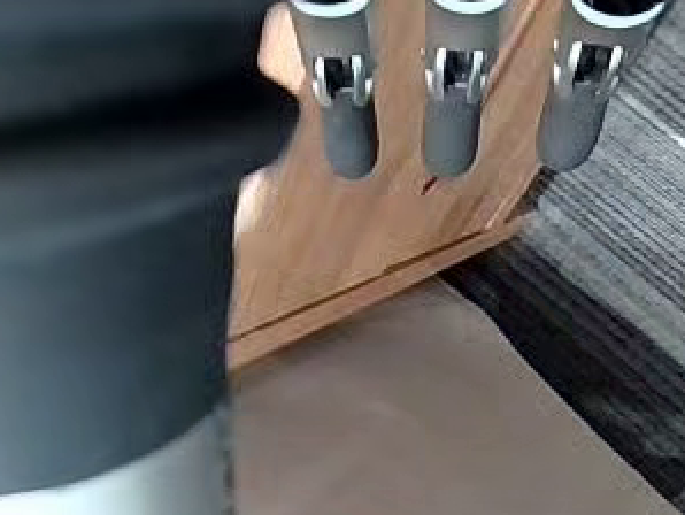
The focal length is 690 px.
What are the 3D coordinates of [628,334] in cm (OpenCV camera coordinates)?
(27.3, 7.3, 63.6)

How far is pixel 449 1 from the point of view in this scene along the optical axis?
0.145 meters

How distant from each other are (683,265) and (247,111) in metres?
0.638

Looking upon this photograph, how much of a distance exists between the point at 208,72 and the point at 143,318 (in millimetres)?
21

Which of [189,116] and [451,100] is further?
[451,100]

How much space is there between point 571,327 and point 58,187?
662 millimetres

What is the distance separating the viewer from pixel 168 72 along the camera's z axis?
54 mm

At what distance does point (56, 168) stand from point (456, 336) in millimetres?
544

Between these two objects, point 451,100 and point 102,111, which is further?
point 451,100

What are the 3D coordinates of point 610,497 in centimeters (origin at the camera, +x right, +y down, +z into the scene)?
(20.5, 18.4, 50.0)

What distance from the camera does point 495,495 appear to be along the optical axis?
0.452 metres

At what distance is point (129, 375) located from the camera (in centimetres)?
6.2

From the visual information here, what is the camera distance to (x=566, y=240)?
2.158 ft

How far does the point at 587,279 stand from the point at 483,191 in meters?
0.178

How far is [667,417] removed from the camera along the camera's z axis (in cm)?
62.5

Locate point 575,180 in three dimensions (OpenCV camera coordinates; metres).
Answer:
(0.220, -0.072, 0.647)

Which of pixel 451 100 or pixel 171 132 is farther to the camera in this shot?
pixel 451 100

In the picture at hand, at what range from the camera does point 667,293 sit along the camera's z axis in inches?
24.35

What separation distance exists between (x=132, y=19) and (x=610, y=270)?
2.129 feet

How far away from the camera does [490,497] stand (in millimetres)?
447

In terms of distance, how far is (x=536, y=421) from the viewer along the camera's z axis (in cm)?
53.7
